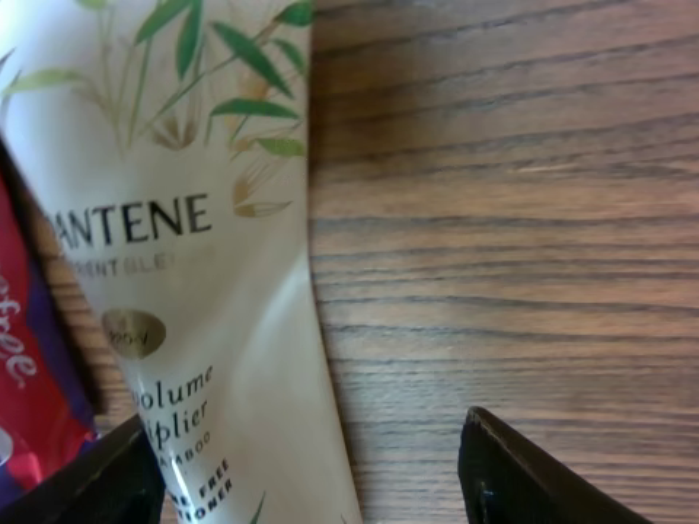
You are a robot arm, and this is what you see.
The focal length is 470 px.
[INFO] the spot at (x=139, y=486) camera distance (mm): 77
[INFO] the spot at (x=401, y=328) camera distance (mm): 130
[INFO] the spot at (x=310, y=299) camera distance (mm): 123
